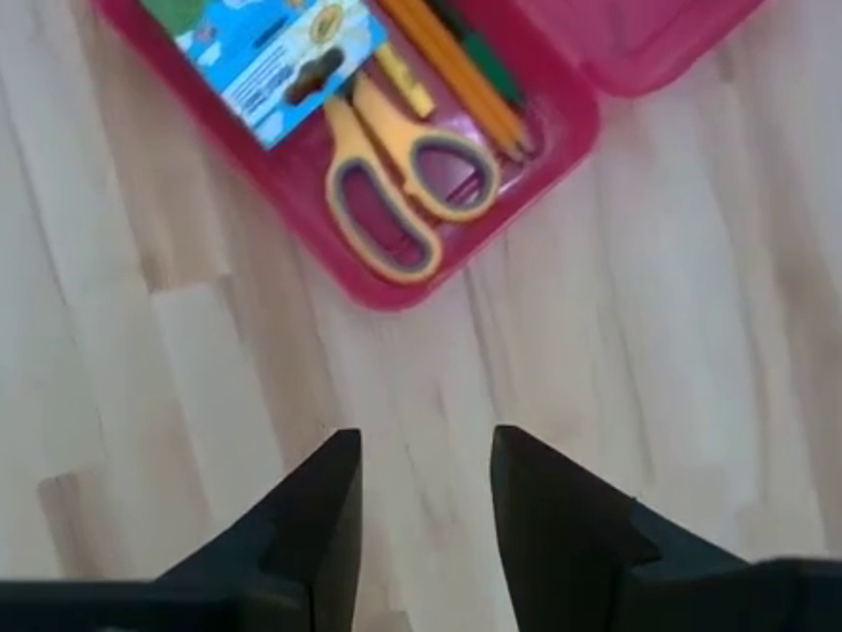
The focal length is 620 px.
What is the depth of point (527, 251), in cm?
30.6
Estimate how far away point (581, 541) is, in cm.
7.1
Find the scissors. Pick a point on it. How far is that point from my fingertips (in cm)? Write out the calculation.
Where the fingertips would meet: at (414, 451), depth ~ 10.9 cm
Scissors: at (403, 136), depth ~ 29.0 cm
Forward = object depth - fingertip depth = 29.0 - 10.9 = 18.1 cm
Right of the fingertips ~ 1.3 cm
Down from the fingertips ~ -11.7 cm
Straight-line distance = sqrt(forward**2 + right**2 + down**2) = sqrt(18.1**2 + 1.3**2 + (-11.7)**2) = 21.6 cm
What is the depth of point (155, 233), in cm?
31.1
